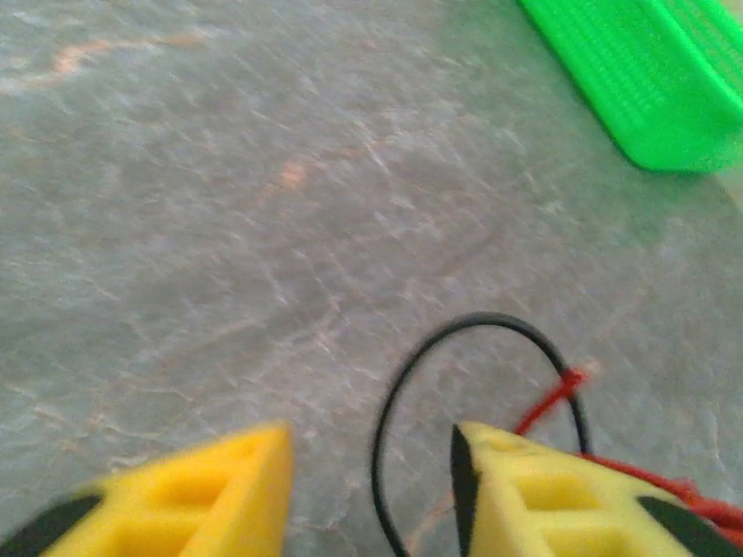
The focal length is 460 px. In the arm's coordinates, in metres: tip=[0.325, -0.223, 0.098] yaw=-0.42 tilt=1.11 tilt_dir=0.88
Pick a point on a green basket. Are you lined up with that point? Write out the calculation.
Green basket: at (650, 81)
Where the gripper would land if lowered straight down: (256, 501)
Error right in the image ≈ 0.284 m
Error up in the image ≈ 0.343 m
Image right, in the arm's axes = (cos(yaw), sin(yaw)) = (cos(-0.42), sin(-0.42)) = (0.913, -0.408)
Image up, in the arm's axes = (-sin(yaw), cos(yaw)) = (0.408, 0.913)
Move = error right × image right + error up × image up = 0.284 × (0.913, -0.408) + 0.343 × (0.408, 0.913) = (0.399, 0.197) m
New position = tip + move = (0.325, -0.223) + (0.399, 0.197) = (0.724, -0.026) m
Length of the move = √(0.399² + 0.197²) = 0.445 m
Lined up (within 0.02 m)? 0.445 ≥ 0.02, so no
